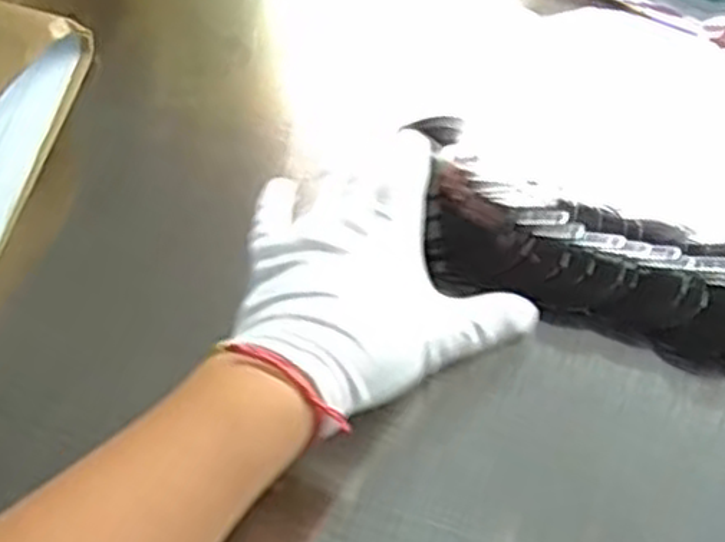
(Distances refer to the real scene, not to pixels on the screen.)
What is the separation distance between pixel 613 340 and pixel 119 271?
526mm

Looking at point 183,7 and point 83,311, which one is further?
point 83,311

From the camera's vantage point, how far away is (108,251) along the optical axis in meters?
0.82

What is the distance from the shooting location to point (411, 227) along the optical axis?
1.413 feet

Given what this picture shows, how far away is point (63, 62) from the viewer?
0.53m

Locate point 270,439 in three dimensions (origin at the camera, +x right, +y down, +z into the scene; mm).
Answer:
(-32, 59, 335)

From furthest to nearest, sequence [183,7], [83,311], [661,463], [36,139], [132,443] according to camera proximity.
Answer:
[83,311] > [183,7] > [36,139] > [661,463] > [132,443]

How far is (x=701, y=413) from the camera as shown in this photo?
0.40m

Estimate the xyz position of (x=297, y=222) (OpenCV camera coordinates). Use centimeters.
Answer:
(-3.1, -2.3, 45.5)

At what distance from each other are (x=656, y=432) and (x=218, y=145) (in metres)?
0.55

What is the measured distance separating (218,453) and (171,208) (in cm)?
55.2

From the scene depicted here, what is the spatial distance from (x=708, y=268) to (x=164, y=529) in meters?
0.26

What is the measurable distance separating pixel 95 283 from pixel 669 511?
1.898 ft

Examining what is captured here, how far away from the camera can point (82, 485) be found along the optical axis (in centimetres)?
30.6

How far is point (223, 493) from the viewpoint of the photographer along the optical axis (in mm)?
325

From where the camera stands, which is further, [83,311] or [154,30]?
[83,311]

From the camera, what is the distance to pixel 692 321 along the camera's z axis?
415 millimetres

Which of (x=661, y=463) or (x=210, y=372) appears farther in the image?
(x=661, y=463)

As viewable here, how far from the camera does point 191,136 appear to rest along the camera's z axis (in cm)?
82.9

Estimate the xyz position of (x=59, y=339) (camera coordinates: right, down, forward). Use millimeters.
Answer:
(-256, 57, 818)

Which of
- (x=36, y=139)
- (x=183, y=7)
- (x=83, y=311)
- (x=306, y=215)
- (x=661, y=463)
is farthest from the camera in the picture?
(x=83, y=311)

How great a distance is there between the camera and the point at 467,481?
15.56 inches

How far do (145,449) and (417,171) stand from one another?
0.19 meters
